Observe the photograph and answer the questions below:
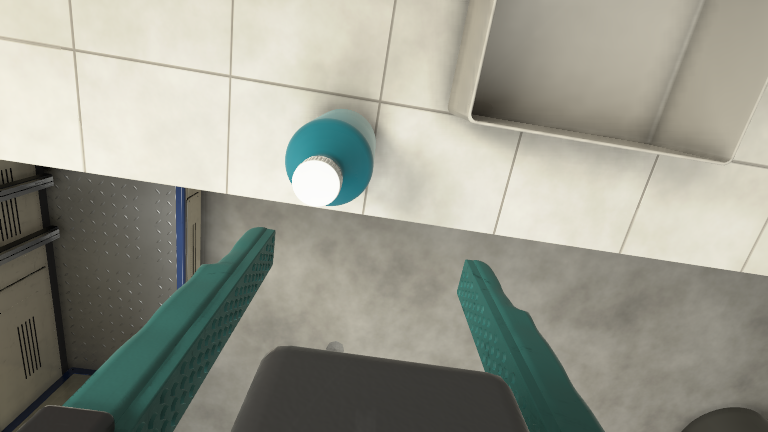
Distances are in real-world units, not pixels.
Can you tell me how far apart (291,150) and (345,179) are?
0.069 meters

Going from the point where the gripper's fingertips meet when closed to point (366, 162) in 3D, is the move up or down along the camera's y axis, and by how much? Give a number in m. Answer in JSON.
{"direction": "up", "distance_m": 0.078}

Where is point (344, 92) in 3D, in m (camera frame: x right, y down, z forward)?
(-0.058, -0.182, 0.572)

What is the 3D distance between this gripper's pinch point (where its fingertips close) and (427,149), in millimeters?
456

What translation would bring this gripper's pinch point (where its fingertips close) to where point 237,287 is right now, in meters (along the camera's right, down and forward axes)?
(-0.038, 0.002, -0.049)

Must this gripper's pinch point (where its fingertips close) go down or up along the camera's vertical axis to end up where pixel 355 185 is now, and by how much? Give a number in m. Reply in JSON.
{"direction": "up", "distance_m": 0.053}

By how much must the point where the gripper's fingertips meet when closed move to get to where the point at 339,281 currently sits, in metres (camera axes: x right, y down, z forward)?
(-0.138, 0.192, 1.090)

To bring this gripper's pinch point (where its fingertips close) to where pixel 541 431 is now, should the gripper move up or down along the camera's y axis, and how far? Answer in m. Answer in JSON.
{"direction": "down", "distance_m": 0.028}

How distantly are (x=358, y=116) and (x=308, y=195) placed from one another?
22.2 cm

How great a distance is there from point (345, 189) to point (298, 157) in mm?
59

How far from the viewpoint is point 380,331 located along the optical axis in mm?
1320

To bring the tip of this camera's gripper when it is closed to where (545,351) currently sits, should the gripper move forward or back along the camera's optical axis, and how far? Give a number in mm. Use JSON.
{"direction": "back", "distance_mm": 57}

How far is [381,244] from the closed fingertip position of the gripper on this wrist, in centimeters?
105.1

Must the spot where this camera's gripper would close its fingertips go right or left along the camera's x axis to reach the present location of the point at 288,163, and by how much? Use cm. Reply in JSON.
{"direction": "left", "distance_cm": 9.7}

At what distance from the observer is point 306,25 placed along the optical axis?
1.782 feet

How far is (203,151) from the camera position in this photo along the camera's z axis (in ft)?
1.968

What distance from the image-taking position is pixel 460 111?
0.481 meters

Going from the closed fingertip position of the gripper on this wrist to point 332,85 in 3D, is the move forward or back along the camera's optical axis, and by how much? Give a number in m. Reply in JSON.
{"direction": "forward", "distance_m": 0.402}

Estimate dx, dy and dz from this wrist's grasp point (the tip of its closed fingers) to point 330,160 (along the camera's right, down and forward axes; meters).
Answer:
(-0.043, -0.071, 0.193)

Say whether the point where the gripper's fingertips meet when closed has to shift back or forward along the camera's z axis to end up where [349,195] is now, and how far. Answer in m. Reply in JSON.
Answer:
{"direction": "forward", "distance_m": 0.262}
